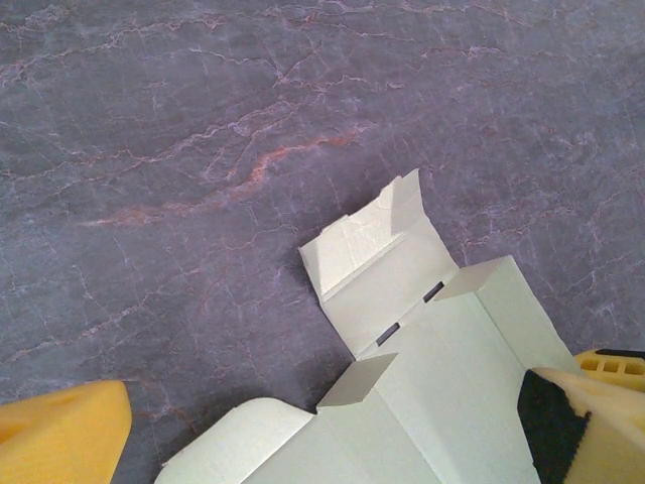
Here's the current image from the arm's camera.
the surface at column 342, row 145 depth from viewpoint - 26.6 cm
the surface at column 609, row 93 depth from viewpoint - 39.0 cm
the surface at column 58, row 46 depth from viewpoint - 21.0 cm
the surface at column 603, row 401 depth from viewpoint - 7.2 cm
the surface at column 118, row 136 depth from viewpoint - 21.4 cm
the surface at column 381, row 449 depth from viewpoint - 23.4 cm
